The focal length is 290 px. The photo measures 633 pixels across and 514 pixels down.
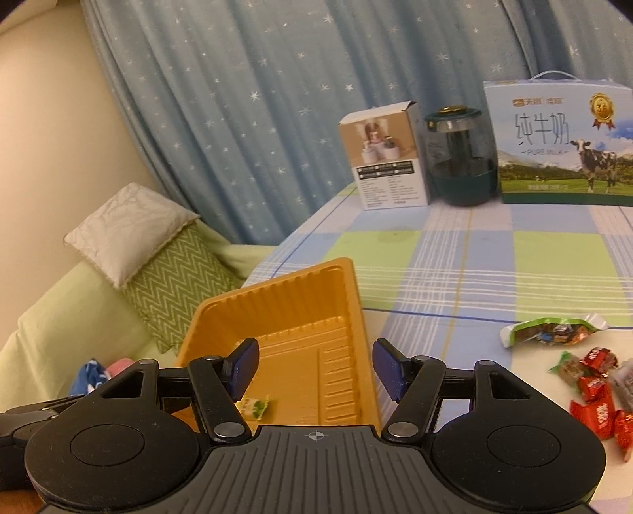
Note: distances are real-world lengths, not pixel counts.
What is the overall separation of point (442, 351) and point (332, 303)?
14.7 cm

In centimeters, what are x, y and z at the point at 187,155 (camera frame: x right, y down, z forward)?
(-54.9, -50.7, 111.1)

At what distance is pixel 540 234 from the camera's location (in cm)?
33.1

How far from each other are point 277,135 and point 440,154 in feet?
1.845

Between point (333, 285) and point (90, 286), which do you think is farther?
point (90, 286)

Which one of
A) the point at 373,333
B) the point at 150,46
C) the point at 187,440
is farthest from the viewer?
the point at 150,46

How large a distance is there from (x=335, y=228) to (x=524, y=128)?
15.48 inches

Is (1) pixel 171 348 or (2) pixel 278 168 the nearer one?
(2) pixel 278 168

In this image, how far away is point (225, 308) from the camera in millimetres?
381

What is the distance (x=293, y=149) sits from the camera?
0.864 metres

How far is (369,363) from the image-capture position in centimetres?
21.8

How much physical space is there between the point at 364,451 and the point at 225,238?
1386 mm

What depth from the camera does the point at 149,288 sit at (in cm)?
94.2

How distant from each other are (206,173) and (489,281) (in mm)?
1179

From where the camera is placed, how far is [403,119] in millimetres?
433

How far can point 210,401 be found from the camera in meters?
0.069

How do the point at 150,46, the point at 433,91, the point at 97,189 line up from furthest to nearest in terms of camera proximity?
1. the point at 97,189
2. the point at 150,46
3. the point at 433,91

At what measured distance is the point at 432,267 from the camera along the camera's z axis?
0.373m

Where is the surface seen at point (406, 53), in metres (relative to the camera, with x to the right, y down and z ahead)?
(0.208, -0.509, 0.517)

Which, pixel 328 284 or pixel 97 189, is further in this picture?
pixel 97 189

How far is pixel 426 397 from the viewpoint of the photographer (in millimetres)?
70

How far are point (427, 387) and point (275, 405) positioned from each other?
0.826 feet

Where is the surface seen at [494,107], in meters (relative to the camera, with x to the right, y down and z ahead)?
(0.272, -0.254, 0.336)
